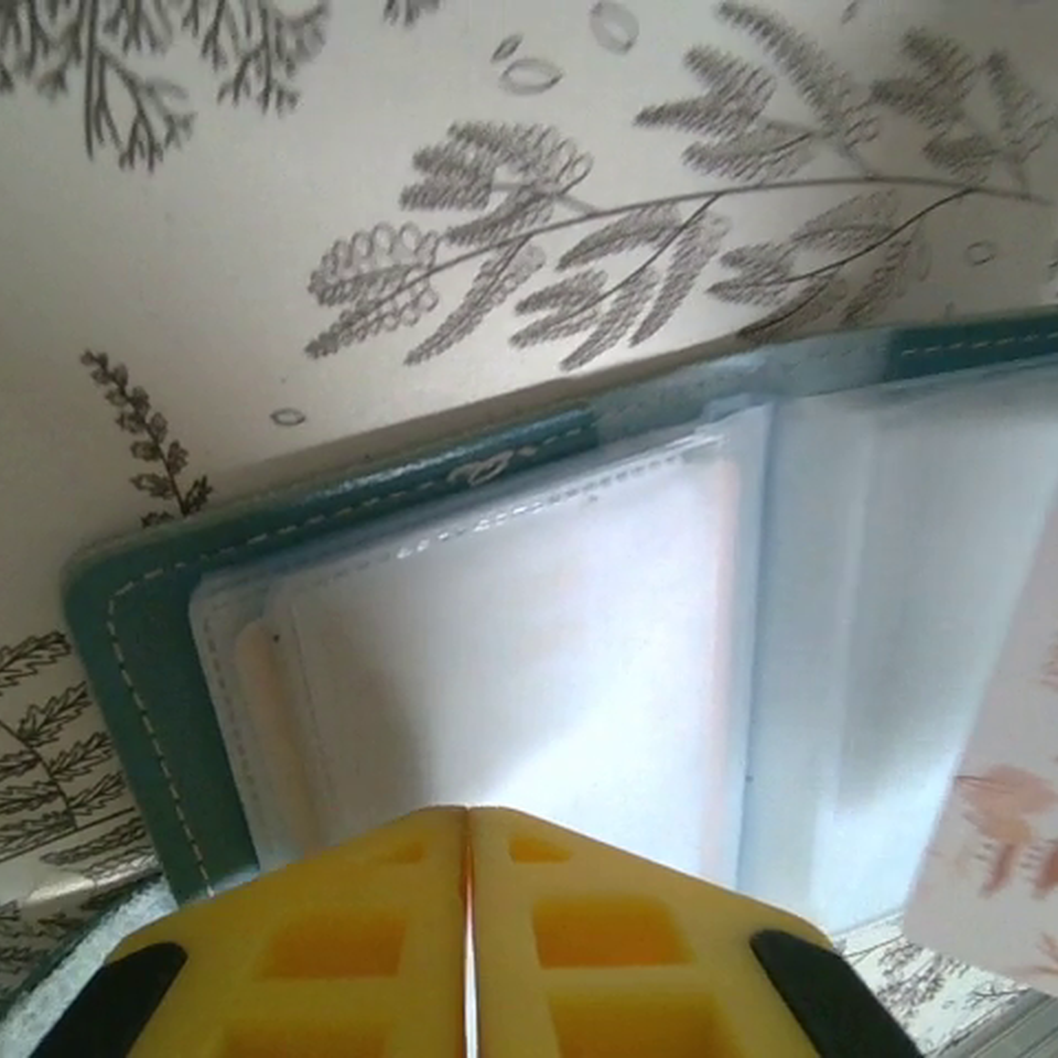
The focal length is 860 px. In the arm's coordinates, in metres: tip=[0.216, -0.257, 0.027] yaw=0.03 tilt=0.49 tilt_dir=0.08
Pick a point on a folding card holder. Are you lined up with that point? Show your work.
Folding card holder: at (159, 684)
Spot straight below the gripper: (433, 797)
Gap right in the image ≈ -0.026 m
Gap up in the image ≈ 0.022 m
Image right, in the arm's axes = (cos(yaw), sin(yaw)) = (cos(0.03), sin(0.03)) = (1.000, 0.030)
Image up, in the arm's axes = (-sin(yaw), cos(yaw)) = (-0.030, 1.000)
Move = gap right * image right + gap up * image up = -0.026 * (1.000, 0.030) + 0.022 * (-0.030, 1.000) = (-0.027, 0.021) m
Target = tip + move = (0.216, -0.257) + (-0.027, 0.021) = (0.189, -0.236) m
Distance to move = sqrt((-0.027)^2 + 0.021^2) = 0.034 m
Lined up (within 0.02 m)? 0.034 >= 0.02, so no
